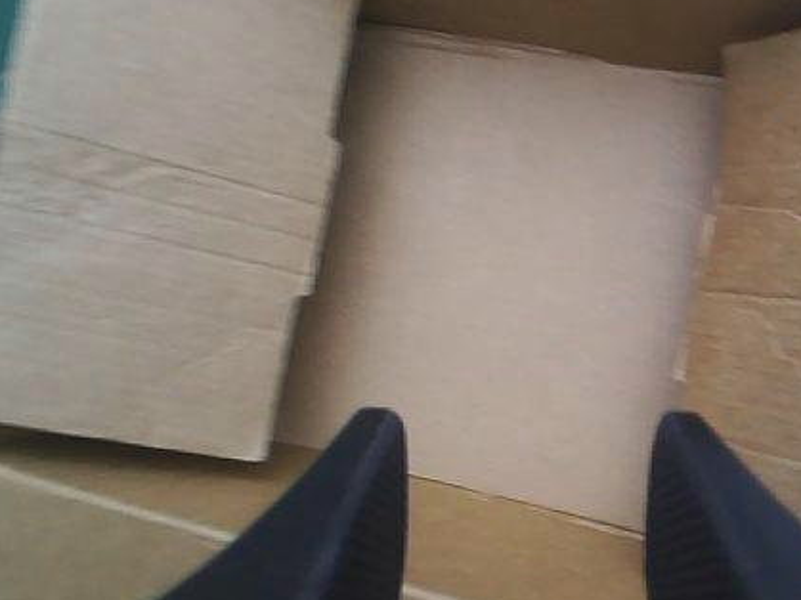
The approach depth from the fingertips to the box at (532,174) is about 0.253 meters.
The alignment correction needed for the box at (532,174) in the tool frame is 0.004 meters to the right and 0.038 meters down.
